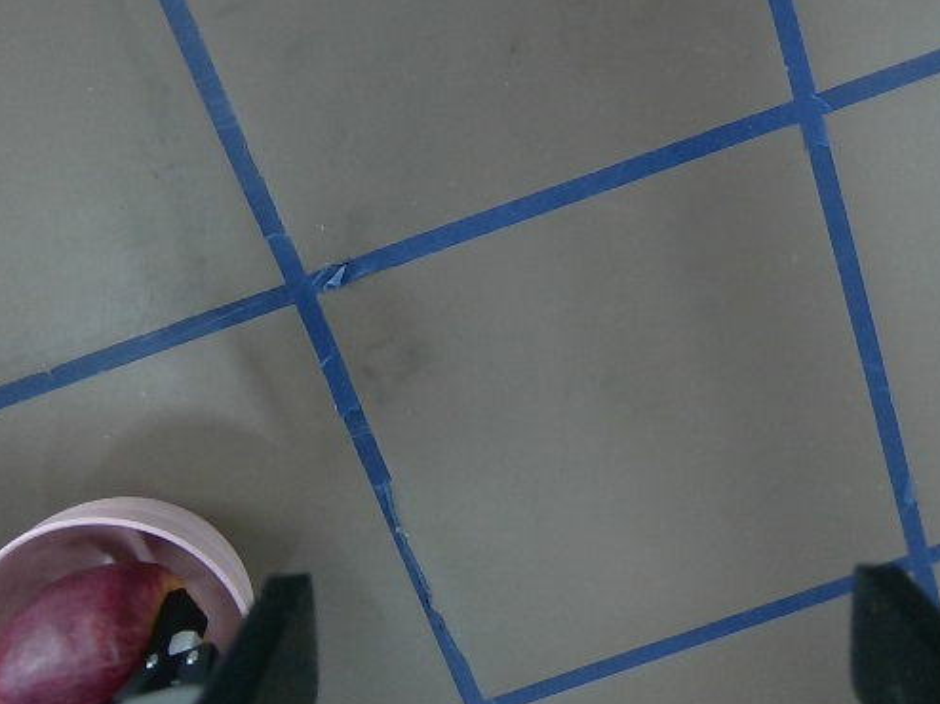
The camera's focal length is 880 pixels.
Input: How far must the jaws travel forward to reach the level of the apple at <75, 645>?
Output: 0.157 metres
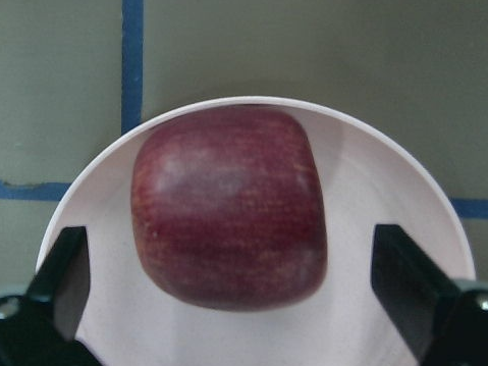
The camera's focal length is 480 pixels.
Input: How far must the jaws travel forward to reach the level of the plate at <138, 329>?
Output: 0.064 metres
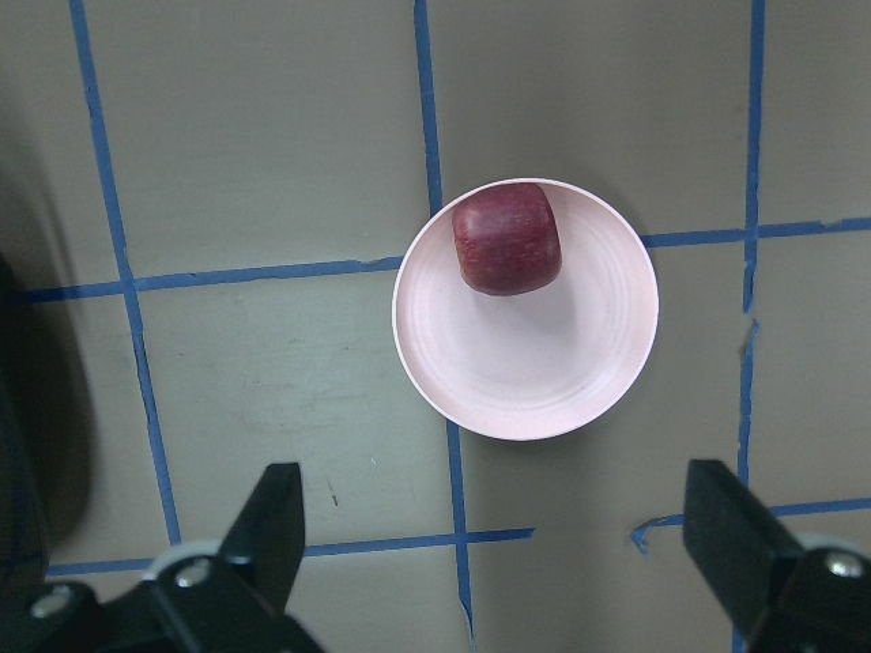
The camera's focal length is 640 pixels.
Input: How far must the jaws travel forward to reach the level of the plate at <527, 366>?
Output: 0.333 metres
